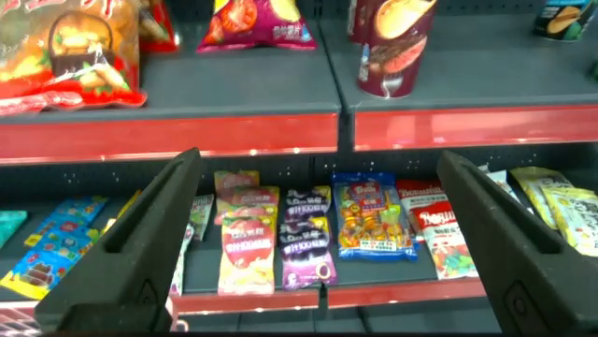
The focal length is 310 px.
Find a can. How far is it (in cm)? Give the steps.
Position in the image: (399, 20)
Edges: (364, 43), (422, 50)
Span in the image = √((422 − 364)² + (50 − 43)²) = 58 px
Physical span ≈ 5.6 cm
Depth = focal length × physical span / span in the image = 310 × 5.6 / 58 = 29.9 cm
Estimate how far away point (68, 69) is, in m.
0.317
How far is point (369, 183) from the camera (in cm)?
73.6
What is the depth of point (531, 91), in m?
0.338
